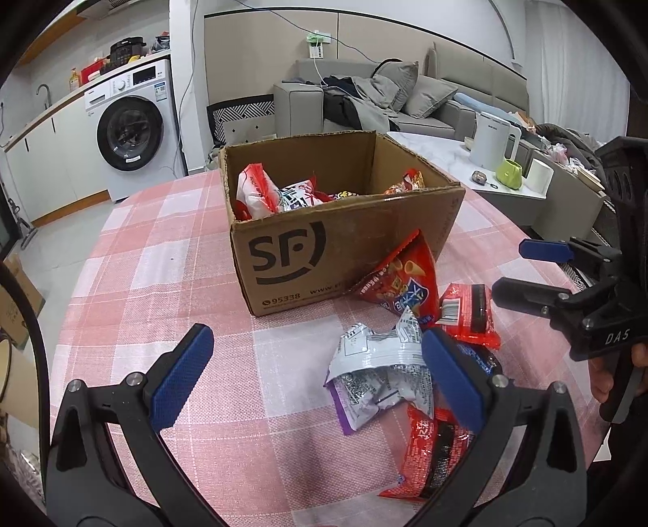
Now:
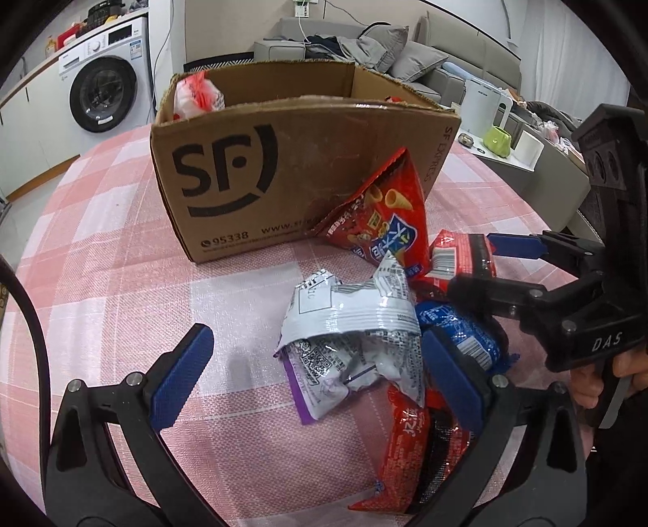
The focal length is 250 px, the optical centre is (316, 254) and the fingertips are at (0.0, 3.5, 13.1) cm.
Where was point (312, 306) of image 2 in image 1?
[353, 350]
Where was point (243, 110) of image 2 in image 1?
[302, 212]
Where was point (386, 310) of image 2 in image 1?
[405, 351]
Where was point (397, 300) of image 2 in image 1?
[412, 344]
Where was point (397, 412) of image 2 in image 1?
[414, 423]
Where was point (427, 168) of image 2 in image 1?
[439, 234]
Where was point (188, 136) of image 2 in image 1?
[261, 230]
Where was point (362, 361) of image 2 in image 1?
[388, 387]
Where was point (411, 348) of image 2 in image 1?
[423, 377]
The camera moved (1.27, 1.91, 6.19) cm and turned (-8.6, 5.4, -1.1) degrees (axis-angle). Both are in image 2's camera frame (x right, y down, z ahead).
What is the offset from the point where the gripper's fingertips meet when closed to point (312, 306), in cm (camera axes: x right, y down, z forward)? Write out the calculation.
Match in image 1: (353, 350)
Lens distortion: too large to triangulate
Depth by eye ≈ 13.4 cm
Right of the camera = (x - centre x) · depth / focal length = (312 - 316) · 13.4 / 250 = -0.2 cm
Down from the camera = (y - centre y) · depth / focal length = (306 - 254) · 13.4 / 250 = 2.8 cm
From the fingertips = (right, down, depth) - fingertips = (-0.2, 2.8, 13.4) - (0.0, 3.5, 13.1) = (-0.2, -0.7, 0.3) cm
Is that point where the fingertips would close? maybe
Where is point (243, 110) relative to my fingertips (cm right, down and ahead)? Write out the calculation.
Match in image 1: (302, 212)
Lens distortion: too large to triangulate
Depth by eye ≈ 11.5 cm
Right of the camera ≈ -4.0 cm
Down from the camera ≈ -7.8 cm
From the fingertips = (right, down, depth) - fingertips = (-4.0, -7.8, 11.5) - (0.0, 3.5, 13.1) = (-4.0, -11.3, -1.6) cm
Is that point where the fingertips would close? no
